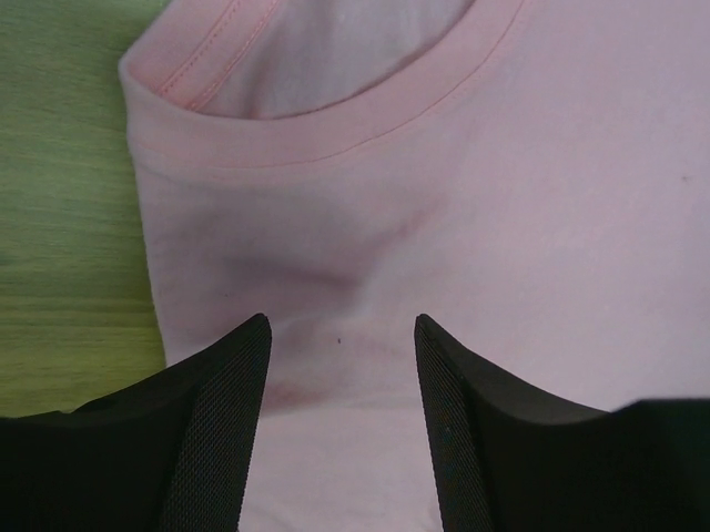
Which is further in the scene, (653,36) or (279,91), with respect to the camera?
(653,36)

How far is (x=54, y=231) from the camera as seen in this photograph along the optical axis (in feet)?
0.435

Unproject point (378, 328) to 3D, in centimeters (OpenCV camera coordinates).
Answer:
(0.9, 2.4, 18.7)

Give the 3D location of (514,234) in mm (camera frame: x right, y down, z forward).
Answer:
(68, -16, 188)

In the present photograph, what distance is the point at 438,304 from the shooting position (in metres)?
0.193

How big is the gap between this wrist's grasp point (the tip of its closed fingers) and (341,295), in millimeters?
26

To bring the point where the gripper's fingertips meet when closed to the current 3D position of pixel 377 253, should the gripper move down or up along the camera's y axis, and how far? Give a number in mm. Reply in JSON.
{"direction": "up", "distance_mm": 24}

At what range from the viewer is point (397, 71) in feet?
0.469

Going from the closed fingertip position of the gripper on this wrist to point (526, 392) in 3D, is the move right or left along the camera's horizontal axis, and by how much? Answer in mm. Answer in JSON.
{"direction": "right", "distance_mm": 37}

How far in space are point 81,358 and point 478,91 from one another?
17.1 cm

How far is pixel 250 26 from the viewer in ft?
0.410

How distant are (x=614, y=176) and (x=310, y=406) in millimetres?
169

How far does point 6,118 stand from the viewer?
0.383 feet

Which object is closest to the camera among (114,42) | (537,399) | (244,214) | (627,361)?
(537,399)

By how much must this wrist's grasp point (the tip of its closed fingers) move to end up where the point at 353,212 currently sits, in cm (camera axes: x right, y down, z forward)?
(0.4, -3.8, 1.1)

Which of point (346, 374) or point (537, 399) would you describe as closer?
point (537, 399)

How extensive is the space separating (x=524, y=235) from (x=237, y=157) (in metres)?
0.124

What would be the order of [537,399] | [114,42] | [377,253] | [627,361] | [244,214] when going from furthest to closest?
[627,361], [377,253], [244,214], [114,42], [537,399]

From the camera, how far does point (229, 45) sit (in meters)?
0.125

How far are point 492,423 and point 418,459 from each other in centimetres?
19.2

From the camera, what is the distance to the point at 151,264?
14.7cm

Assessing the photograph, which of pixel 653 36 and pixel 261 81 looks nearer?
pixel 261 81

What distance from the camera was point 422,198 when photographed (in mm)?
168

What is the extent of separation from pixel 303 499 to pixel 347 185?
0.543ft

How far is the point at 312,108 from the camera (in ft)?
0.460

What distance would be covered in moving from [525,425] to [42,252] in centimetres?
14.6

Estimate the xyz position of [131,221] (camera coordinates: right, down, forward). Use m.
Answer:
(-0.073, -0.016, 0.138)
